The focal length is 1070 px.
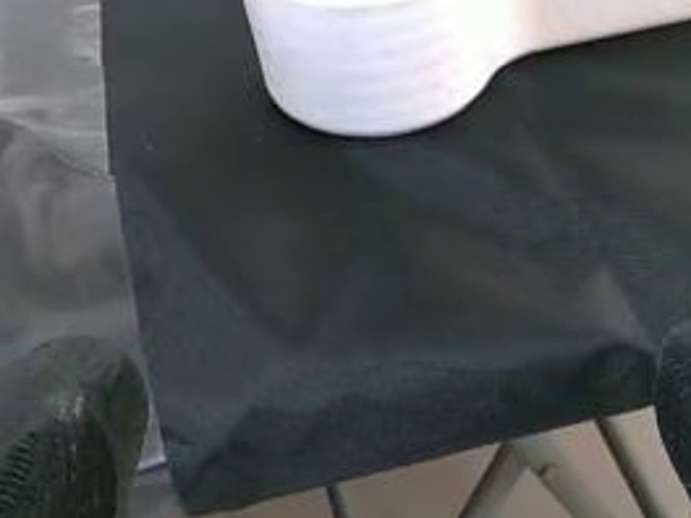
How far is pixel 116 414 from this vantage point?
94 millimetres

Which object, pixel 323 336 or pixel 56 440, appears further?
pixel 323 336

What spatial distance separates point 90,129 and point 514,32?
97mm

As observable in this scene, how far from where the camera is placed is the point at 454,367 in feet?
0.607

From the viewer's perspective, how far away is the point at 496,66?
0.749ft

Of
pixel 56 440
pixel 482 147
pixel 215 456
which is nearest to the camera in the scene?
pixel 56 440

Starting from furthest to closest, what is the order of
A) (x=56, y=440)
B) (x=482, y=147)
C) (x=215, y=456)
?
(x=482, y=147) > (x=215, y=456) > (x=56, y=440)

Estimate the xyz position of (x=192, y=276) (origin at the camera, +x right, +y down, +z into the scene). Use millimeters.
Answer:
(-30, 3, 204)

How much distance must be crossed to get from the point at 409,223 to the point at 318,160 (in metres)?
0.028

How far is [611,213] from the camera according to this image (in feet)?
0.668

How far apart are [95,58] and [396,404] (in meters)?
0.126

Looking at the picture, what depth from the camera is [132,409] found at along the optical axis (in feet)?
0.327

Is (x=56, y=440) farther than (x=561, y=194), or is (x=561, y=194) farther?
(x=561, y=194)

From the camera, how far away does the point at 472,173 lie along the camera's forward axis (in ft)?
0.706

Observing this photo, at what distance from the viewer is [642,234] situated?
0.199 metres

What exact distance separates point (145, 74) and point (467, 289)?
0.104 meters

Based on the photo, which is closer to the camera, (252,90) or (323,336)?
(323,336)

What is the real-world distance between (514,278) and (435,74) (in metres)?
0.045

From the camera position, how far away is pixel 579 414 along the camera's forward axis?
19.0cm

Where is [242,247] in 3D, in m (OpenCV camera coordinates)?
(-0.021, -0.002, 0.208)

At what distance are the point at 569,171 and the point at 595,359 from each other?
0.045 meters

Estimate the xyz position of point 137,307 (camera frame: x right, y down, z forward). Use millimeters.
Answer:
(-39, 9, 200)

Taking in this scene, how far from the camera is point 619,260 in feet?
0.640
